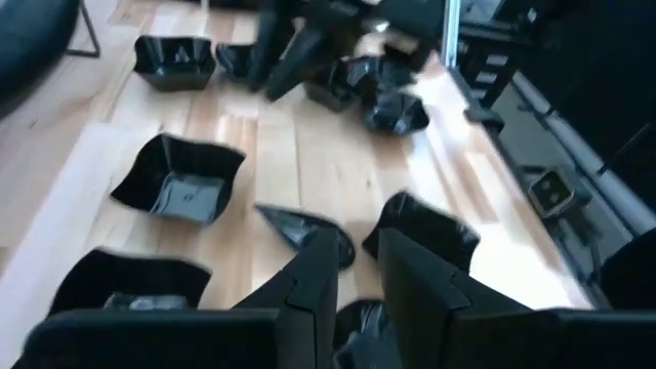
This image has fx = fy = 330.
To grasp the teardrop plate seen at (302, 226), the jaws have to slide left.
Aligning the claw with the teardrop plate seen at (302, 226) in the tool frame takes 3.5 centimeters to the left and 7.7 centimeters down.
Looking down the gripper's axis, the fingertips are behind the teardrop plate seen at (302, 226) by 17.0 centimeters.
